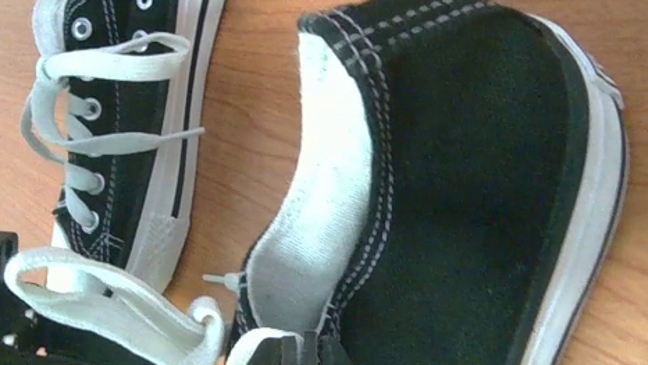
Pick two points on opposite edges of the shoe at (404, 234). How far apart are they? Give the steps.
True span ≈ 7.0 cm
Edges: (282, 204), (592, 282)
Apparent span = √((592 - 282)² + (282 - 204)²) = 320 px
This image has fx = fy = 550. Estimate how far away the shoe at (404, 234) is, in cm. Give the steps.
Distance from the camera = focal length × true span / apparent span = 550 × 7.0 / 320 = 12.0 cm
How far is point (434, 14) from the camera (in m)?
0.101
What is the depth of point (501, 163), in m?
0.110
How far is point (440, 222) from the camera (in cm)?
11.8
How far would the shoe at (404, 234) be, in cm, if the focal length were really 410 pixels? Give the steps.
Distance from the camera = focal length × true span / apparent span = 410 × 7.0 / 320 = 9.0 cm
